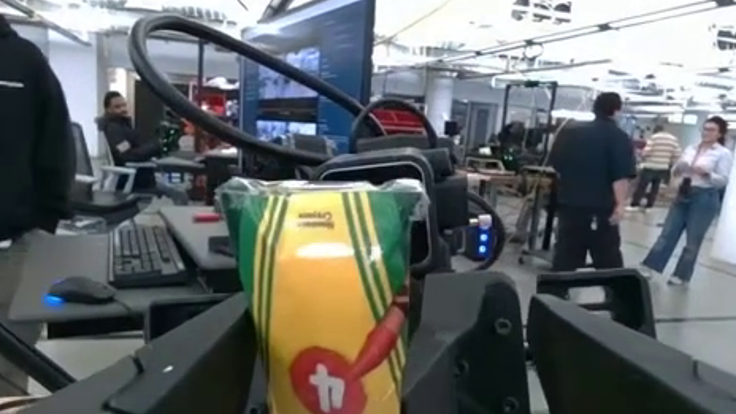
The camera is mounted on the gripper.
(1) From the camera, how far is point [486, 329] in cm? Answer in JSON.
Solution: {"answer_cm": 16.6}
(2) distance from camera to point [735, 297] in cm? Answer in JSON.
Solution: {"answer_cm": 442.9}
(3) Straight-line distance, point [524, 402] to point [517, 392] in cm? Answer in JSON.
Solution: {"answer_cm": 0.4}
